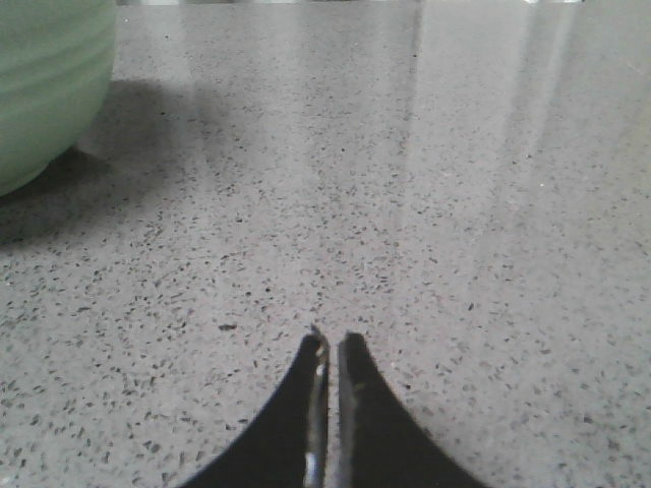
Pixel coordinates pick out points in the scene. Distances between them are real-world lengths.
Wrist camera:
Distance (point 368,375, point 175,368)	3.5 inches
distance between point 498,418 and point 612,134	8.7 inches
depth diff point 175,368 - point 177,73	-8.8 inches
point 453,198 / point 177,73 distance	9.8 inches
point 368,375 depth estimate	3.7 inches
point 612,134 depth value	11.6 inches
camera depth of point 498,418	5.8 inches
